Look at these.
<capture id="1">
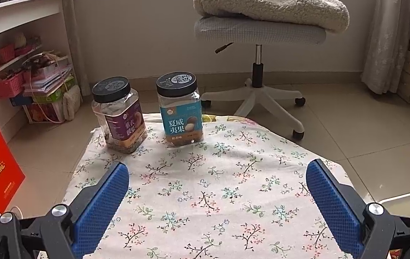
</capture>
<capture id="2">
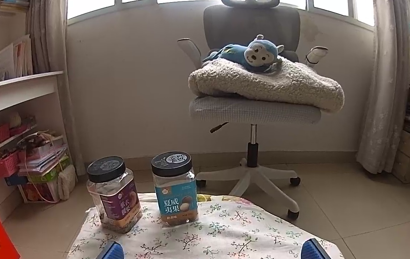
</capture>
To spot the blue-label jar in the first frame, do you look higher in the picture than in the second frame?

yes

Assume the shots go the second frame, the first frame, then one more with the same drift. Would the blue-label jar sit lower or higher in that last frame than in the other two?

higher

